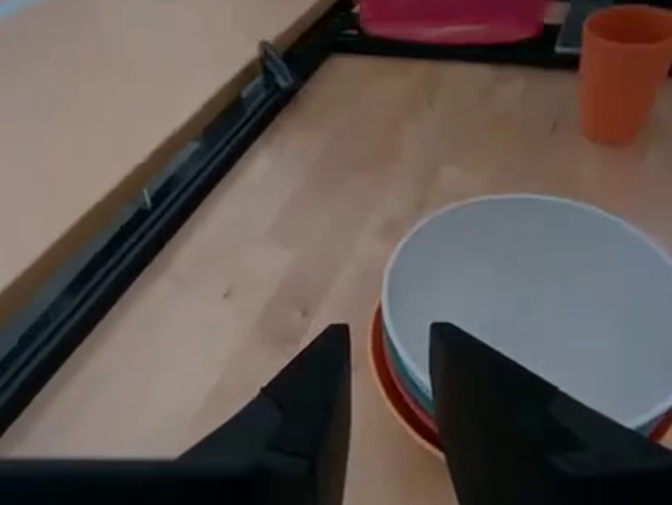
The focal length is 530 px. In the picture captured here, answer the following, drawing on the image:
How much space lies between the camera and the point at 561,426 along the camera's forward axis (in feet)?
0.21

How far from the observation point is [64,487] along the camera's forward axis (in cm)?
3.5

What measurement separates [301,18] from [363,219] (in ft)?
1.38

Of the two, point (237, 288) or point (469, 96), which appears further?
point (469, 96)

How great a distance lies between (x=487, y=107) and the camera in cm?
56.4

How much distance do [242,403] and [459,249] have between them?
179 millimetres

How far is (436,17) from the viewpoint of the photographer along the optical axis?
0.29 meters

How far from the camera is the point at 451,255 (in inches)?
12.40

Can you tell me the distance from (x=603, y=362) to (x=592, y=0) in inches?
21.70

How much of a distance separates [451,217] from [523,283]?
5.9cm

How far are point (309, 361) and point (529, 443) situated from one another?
0.04 m

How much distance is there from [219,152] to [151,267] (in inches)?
5.93

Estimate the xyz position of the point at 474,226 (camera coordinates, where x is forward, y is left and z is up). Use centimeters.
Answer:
(31.6, -8.2, 1.6)

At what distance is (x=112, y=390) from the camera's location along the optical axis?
384 mm

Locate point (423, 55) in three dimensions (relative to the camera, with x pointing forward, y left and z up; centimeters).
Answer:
(65.6, -10.8, 24.3)

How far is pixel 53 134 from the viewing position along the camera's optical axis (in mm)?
621

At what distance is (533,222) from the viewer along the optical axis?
311 mm

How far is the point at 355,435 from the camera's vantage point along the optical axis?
334 mm

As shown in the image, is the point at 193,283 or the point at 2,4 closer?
the point at 193,283

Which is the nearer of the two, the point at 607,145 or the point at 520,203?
the point at 520,203

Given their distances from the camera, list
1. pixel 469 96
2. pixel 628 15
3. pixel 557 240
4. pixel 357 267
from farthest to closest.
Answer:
1. pixel 469 96
2. pixel 628 15
3. pixel 357 267
4. pixel 557 240

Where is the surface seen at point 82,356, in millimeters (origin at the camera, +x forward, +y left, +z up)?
(411, 196, -80)

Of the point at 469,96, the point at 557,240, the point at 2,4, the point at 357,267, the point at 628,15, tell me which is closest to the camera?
the point at 557,240
